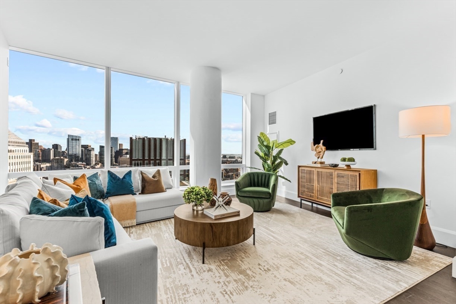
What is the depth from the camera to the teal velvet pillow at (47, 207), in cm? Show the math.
Edge pixels: (32, 197), (61, 209)
Real size across the line of sight ≈ 20.8 cm
Apparent size = sqrt((61 - 32)^2 + (209 - 197)^2) = 31 px
Focal length ≈ 220 px
Distance = focal length * real size / apparent size = 220 * 20.8 / 31 = 147.6 cm
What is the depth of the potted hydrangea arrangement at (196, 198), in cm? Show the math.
Edge pixels: (182, 196), (213, 196)
Real size across the line of sight ≈ 36.9 cm
Apparent size = 213 - 182 = 31 px
Distance = focal length * real size / apparent size = 220 * 36.9 / 31 = 261.9 cm
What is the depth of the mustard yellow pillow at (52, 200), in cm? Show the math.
Edge pixels: (37, 193), (68, 204)
Real size across the line of sight ≈ 27.8 cm
Apparent size = sqrt((68 - 37)^2 + (204 - 193)^2) = 33 px
Distance = focal length * real size / apparent size = 220 * 27.8 / 33 = 185.3 cm
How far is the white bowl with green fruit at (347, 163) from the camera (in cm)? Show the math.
Edge pixels: (340, 162), (356, 162)
Real size across the line of sight ≈ 27.2 cm
Apparent size = 356 - 340 = 16 px
Distance = focal length * real size / apparent size = 220 * 27.2 / 16 = 374.0 cm
